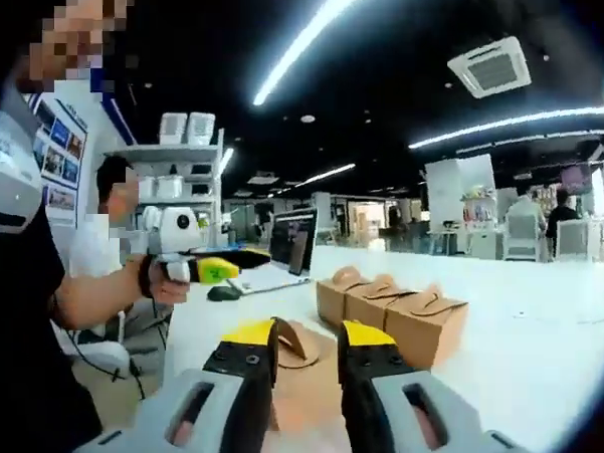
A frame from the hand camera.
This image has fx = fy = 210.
The depth of the spot at [224, 270] is 20.5cm.
The spot at [157, 210] lies at roughly 26.0cm from the camera.
From the viewpoint, the spot at [258, 72] is farther than the spot at [471, 273] by approximately 144.2cm.
The extra depth of the spot at [289, 130] over the spot at [354, 353] is 350.0cm.
The camera sees the spot at [391, 201] at a depth of 524.8cm.
The real-world distance between the spot at [354, 353] and the spot at [289, 130] is approximately 394.9cm.
Measured in 3D, the distance from the spot at [391, 201] to the spot at [224, 270] is 565.2cm.
